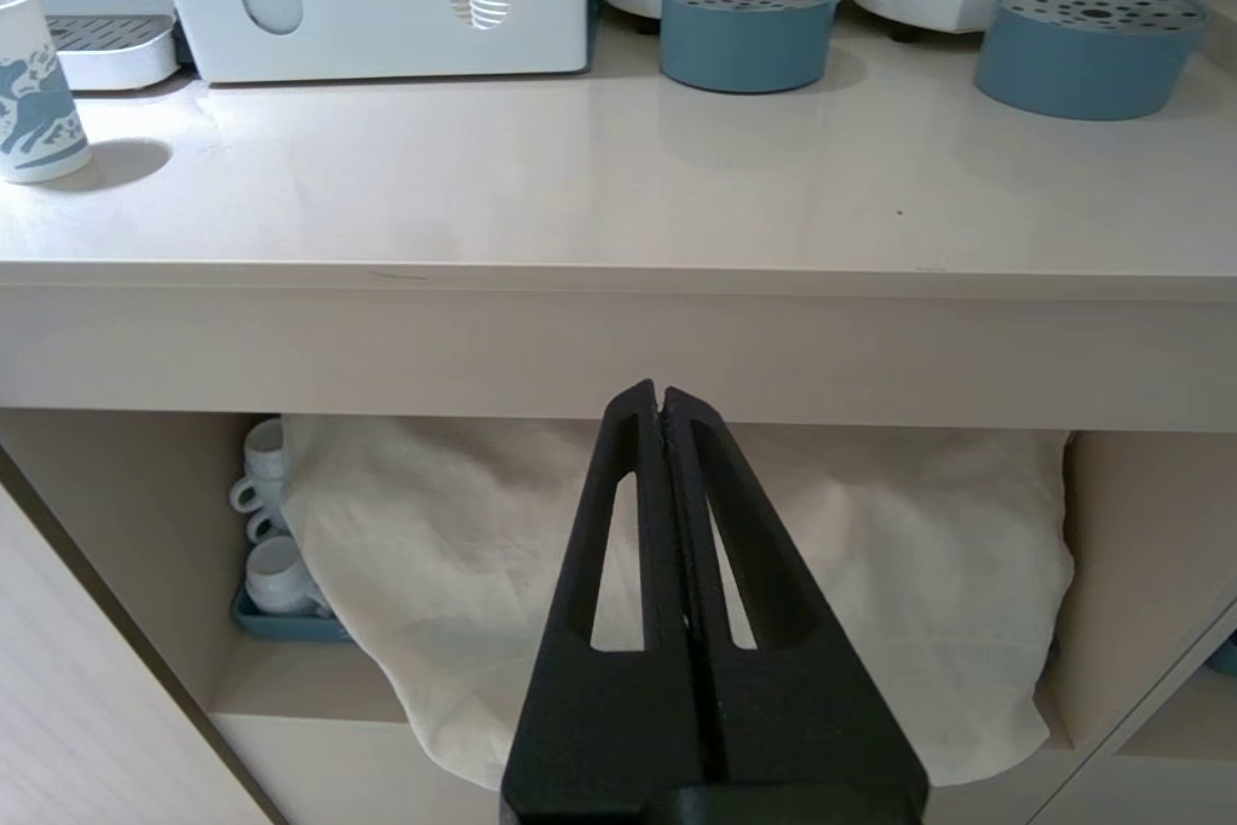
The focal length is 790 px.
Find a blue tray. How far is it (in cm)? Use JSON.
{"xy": [281, 628], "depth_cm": 78.2}
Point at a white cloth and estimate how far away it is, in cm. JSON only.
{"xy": [431, 500], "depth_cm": 70.7}
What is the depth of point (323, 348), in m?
0.426
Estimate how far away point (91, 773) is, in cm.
81.1
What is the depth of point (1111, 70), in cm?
47.2
